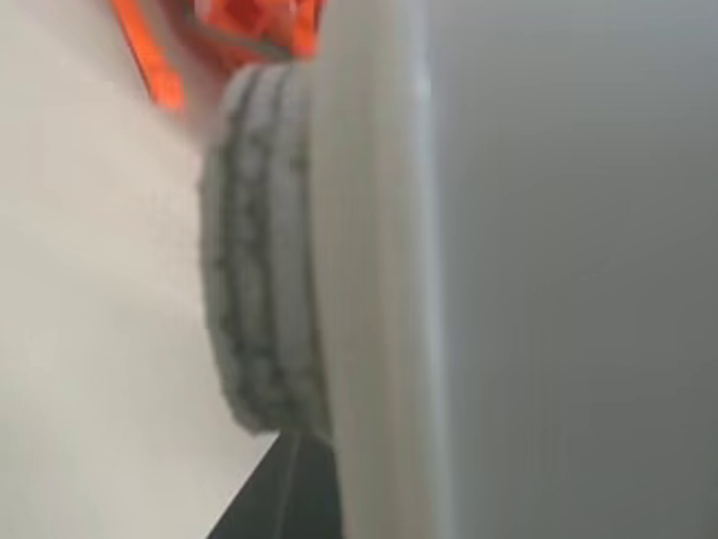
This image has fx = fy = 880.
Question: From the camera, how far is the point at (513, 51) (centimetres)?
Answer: From the lens, the point at (513, 51) is about 5.2 cm away.

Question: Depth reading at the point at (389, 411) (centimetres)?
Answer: The range from the camera to the point at (389, 411) is 5.3 cm.

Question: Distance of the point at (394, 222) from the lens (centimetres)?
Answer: As far as I can tell, the point at (394, 222) is 5.1 cm from the camera.

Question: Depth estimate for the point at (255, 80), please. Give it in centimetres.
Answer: Along the camera's viewing axis, the point at (255, 80) is 6.0 cm out.

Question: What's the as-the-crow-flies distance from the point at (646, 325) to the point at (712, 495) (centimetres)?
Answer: Between the point at (646, 325) and the point at (712, 495), the distance is 1.2 cm.

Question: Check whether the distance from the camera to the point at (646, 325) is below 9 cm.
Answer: Yep.

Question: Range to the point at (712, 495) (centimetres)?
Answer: Relative to the camera, the point at (712, 495) sits at a depth of 5.3 cm.

